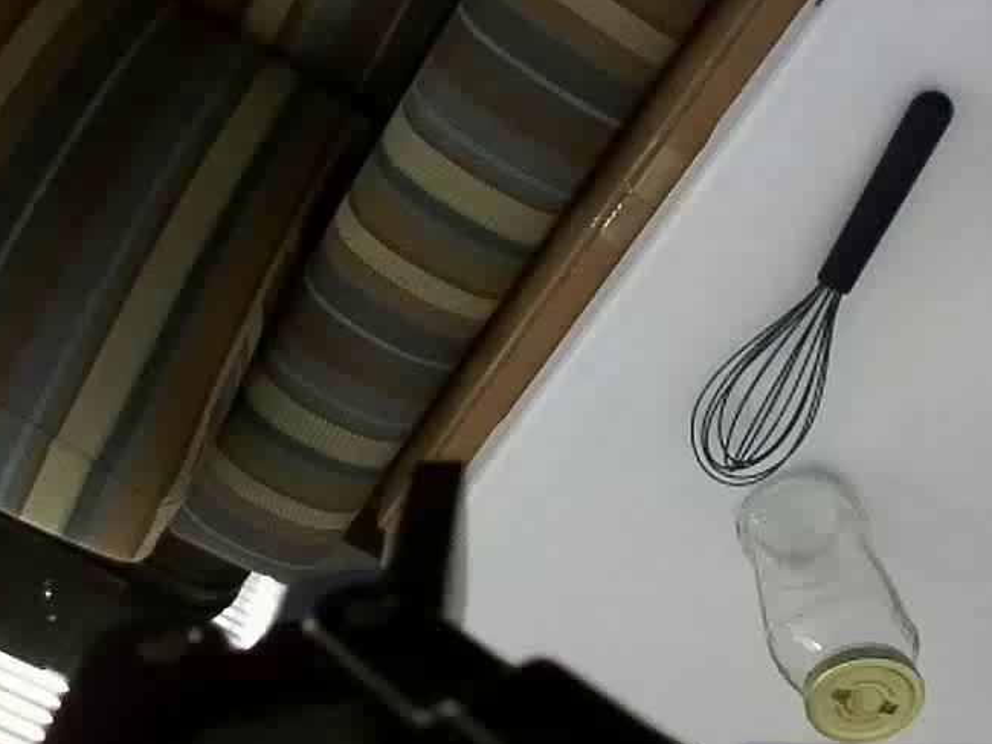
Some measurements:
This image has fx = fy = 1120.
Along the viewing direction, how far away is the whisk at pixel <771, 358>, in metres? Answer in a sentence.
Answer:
The whisk at pixel <771, 358> has a depth from the camera of 0.717 m.
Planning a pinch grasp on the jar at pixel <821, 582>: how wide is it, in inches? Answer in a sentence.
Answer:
The width of the jar at pixel <821, 582> is 3.2 in.
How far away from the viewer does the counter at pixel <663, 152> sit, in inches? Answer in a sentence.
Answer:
The z-distance from the camera to the counter at pixel <663, 152> is 27.2 in.
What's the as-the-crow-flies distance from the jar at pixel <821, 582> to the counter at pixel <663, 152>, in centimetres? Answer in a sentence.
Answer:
The actual distance between the jar at pixel <821, 582> and the counter at pixel <663, 152> is close to 27.9 cm.
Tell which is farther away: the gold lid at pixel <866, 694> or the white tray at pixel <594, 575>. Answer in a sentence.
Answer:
In this photo, of the gold lid at pixel <866, 694> and the white tray at pixel <594, 575>, the more distant one is the white tray.
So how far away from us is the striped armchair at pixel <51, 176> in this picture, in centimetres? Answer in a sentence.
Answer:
From the viewpoint of this photo, the striped armchair at pixel <51, 176> is 70.7 cm away.
